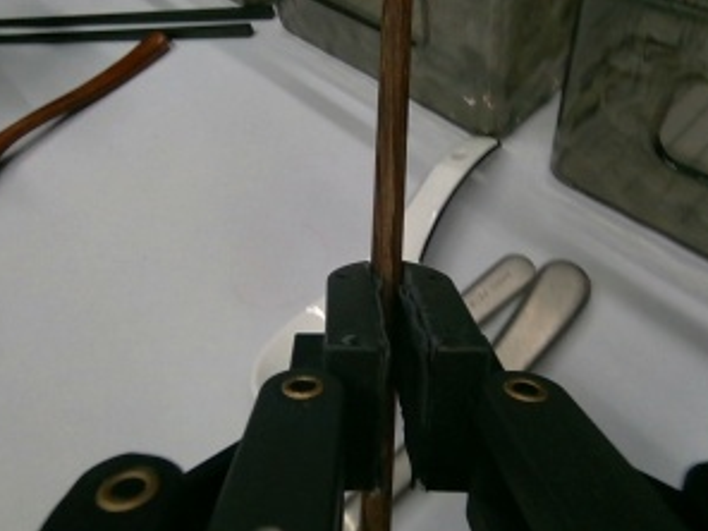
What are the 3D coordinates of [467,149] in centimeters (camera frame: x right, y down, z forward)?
(4.3, -4.4, 20.0)

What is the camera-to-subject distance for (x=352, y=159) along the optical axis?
0.221 meters

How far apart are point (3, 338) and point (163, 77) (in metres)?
0.158

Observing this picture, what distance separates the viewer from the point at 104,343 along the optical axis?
19.4cm

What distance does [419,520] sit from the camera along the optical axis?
5.61 inches

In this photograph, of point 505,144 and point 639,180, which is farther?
point 505,144

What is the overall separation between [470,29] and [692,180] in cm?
8.4

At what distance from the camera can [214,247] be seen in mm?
209

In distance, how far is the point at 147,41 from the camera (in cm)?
28.8

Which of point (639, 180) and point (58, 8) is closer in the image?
point (639, 180)

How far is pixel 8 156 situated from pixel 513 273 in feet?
0.865

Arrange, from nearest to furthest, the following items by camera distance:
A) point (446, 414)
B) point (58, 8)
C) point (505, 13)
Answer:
point (446, 414)
point (505, 13)
point (58, 8)

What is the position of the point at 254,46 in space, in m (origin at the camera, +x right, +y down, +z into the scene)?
(-0.054, -0.119, 0.279)

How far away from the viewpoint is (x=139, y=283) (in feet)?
0.678

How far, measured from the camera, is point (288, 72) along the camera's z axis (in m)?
0.260

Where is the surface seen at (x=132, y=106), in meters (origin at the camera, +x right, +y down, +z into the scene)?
(-0.118, -0.085, 0.271)

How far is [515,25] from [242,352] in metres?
0.143

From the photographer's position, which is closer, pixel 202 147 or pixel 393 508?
pixel 393 508

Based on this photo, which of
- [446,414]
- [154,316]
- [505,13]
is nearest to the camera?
[446,414]

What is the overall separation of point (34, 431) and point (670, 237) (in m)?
0.230

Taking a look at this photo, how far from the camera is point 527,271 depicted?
176 mm

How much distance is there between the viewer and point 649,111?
0.487 feet

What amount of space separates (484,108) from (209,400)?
14.7 centimetres
